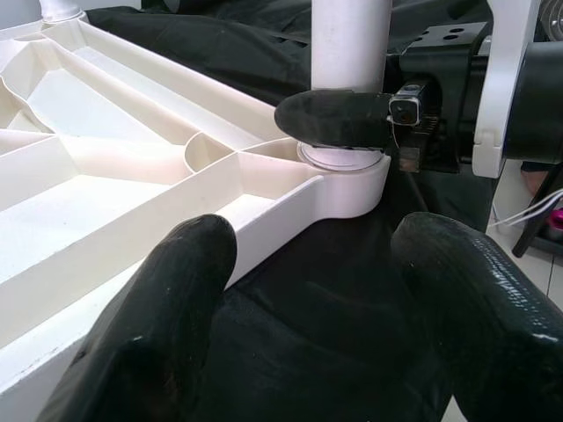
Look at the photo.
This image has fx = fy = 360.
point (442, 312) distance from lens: 71mm
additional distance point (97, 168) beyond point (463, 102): 89mm
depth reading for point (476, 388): 62mm
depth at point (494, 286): 62mm
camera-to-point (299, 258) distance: 174mm
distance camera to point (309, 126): 158mm
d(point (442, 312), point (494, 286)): 13mm
